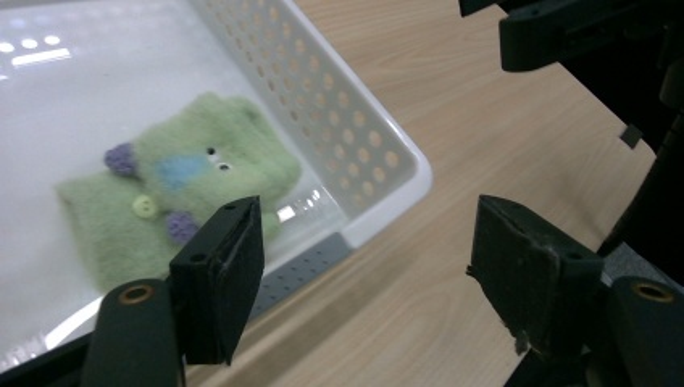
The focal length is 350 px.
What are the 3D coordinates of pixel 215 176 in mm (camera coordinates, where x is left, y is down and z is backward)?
(64, -9, -176)

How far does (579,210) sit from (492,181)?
9.8 cm

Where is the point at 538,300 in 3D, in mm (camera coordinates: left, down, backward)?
(-39, 21, -69)

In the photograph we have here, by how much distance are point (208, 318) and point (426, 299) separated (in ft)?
0.635

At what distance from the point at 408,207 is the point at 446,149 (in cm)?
17.0

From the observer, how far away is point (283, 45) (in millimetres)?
223

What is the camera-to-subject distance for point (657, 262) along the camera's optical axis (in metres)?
1.291

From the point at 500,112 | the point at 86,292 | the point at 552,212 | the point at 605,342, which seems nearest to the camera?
the point at 605,342

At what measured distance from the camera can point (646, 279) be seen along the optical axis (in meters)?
0.064

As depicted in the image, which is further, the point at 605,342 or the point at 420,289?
the point at 420,289

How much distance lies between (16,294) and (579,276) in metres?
0.225

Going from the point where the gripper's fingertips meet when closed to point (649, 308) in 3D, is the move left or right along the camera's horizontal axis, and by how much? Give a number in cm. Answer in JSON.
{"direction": "right", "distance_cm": 4.1}

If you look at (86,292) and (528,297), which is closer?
(528,297)

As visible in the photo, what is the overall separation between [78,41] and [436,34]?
0.340 metres

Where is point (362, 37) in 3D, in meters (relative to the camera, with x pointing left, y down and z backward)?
(-0.020, -0.157, -0.352)

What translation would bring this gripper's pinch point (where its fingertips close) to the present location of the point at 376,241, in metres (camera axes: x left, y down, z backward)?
(-0.015, 0.025, -0.131)

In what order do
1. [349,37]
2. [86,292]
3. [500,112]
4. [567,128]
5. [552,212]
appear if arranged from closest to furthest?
1. [86,292]
2. [552,212]
3. [349,37]
4. [500,112]
5. [567,128]

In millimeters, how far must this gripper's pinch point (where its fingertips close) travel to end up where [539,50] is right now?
97

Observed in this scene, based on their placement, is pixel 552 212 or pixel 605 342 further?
pixel 552 212

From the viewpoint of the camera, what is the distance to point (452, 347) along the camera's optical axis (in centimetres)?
22.5

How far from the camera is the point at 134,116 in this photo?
229mm

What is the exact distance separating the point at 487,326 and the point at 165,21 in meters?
0.334

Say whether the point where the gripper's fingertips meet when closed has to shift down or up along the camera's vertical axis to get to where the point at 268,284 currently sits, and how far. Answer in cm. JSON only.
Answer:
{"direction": "down", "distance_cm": 2.5}

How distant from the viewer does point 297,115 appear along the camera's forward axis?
24.1 centimetres

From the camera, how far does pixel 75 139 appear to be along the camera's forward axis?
0.686 feet

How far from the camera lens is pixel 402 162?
18.4 centimetres

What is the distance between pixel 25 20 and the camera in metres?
0.236
